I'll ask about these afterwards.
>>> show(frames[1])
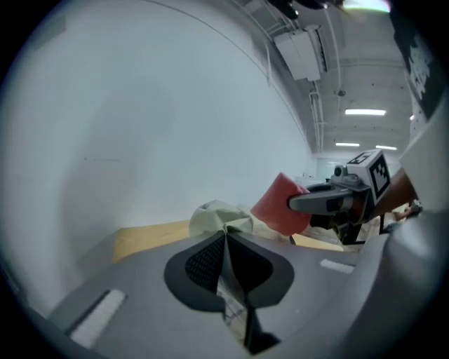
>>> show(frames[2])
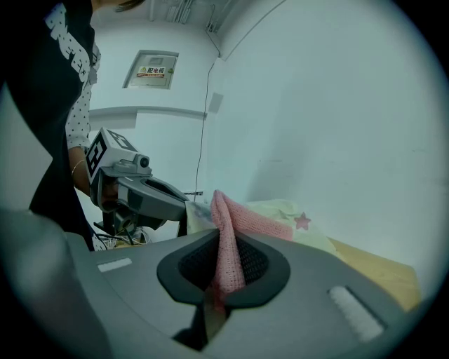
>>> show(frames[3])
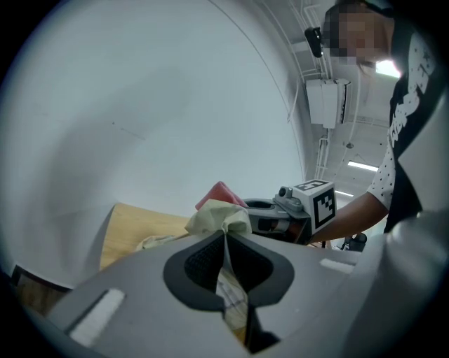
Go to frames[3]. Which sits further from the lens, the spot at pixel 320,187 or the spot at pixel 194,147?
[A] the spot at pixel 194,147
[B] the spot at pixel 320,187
[A] the spot at pixel 194,147
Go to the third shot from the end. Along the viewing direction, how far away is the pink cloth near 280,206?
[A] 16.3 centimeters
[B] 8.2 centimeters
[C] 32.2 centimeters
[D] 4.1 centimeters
[A] 16.3 centimeters
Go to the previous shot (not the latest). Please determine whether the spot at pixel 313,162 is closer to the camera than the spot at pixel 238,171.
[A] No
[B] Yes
[B] Yes
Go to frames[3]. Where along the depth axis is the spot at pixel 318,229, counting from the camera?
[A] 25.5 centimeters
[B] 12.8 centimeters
[B] 12.8 centimeters
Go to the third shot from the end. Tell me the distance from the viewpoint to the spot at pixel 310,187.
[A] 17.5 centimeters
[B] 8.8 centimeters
[A] 17.5 centimeters
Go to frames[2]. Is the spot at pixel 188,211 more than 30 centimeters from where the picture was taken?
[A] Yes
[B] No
[B] No
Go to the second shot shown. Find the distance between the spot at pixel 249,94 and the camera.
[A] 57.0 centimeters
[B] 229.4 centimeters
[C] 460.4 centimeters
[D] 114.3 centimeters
[A] 57.0 centimeters
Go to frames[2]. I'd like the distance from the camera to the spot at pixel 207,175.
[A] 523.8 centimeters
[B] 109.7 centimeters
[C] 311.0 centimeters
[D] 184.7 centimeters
[B] 109.7 centimeters
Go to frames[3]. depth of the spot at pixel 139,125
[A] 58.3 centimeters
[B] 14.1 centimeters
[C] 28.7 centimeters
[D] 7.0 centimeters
[C] 28.7 centimeters
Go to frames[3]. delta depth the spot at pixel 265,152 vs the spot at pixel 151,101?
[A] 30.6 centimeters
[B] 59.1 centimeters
[B] 59.1 centimeters
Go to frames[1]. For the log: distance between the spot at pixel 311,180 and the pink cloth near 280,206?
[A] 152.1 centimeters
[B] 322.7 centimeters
[A] 152.1 centimeters
